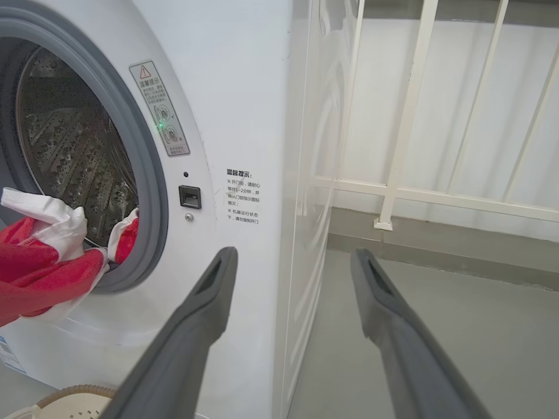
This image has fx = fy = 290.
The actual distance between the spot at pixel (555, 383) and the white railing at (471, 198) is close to 56.7 cm.
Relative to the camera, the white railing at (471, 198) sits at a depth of 96.0 cm.
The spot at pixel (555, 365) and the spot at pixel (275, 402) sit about 74.1 cm from each other.
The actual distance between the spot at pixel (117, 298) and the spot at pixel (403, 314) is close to 39.7 cm.
